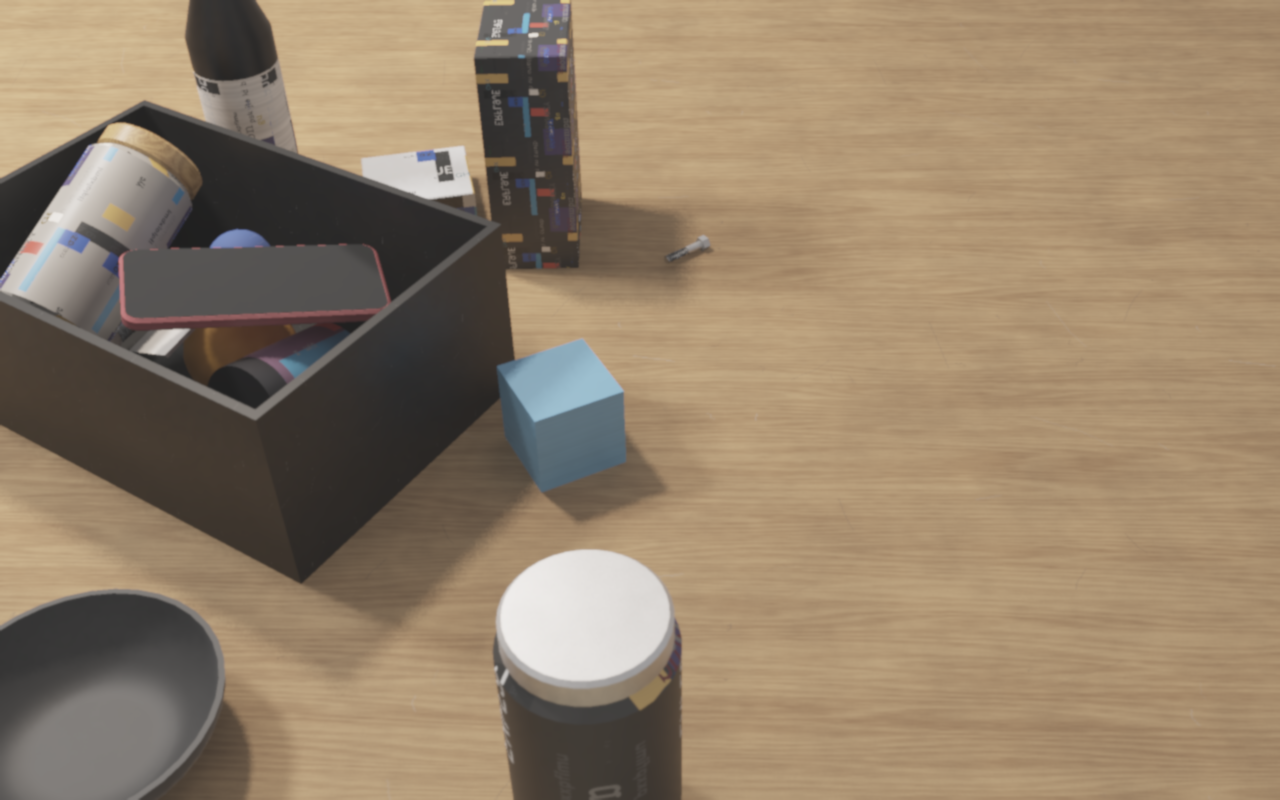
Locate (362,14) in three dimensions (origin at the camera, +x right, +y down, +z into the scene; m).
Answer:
(-0.266, -0.369, 1.272)

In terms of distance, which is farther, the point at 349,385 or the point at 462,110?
the point at 462,110

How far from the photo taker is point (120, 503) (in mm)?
775

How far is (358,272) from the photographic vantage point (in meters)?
0.79

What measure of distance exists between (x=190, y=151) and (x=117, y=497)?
25.2 centimetres

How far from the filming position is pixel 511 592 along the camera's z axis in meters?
0.52

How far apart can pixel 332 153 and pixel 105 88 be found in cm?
25.1

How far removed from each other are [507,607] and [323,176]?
0.41m

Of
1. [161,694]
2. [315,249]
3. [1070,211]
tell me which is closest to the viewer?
[161,694]

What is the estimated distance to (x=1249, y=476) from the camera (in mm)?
775

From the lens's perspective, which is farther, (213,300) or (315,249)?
(315,249)

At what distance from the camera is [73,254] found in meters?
0.77

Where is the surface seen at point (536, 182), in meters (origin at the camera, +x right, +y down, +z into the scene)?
(-0.070, -0.147, 0.900)

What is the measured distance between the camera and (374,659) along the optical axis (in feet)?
2.25

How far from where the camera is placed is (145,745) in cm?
64.3

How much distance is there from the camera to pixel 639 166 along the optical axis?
3.447ft

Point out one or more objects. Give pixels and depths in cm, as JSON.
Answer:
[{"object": "phone", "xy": [250, 286], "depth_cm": 75.8}, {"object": "box", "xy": [530, 130], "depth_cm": 87.4}]

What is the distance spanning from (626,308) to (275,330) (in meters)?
0.24
